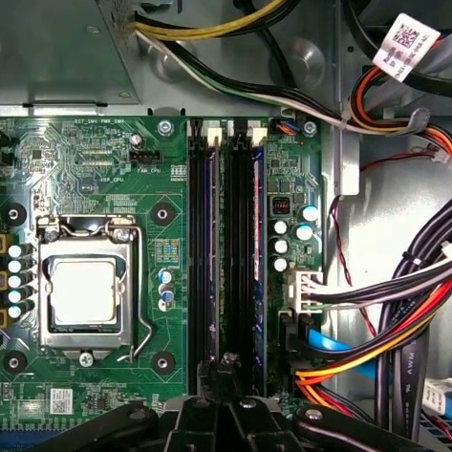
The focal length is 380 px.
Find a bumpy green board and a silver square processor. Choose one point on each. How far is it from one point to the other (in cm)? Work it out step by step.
Bumpy green board: at (74, 169), depth ≈ 19.1 cm
Silver square processor: at (84, 298), depth ≈ 18.5 cm
Gap in the image plane ≈ 6.5 cm
Depth gap = 19.1 - 18.5 = 0.6 cm
Straight-line distance = sqrt(gap in the image plane^2 + depth gap^2) = sqrt(6.5^2 + 0.6^2) = 6.5 cm
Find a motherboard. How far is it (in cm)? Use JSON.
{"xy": [77, 260], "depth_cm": 18.6}
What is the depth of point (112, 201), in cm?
19.1
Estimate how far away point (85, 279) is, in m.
0.185
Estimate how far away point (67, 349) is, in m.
0.187
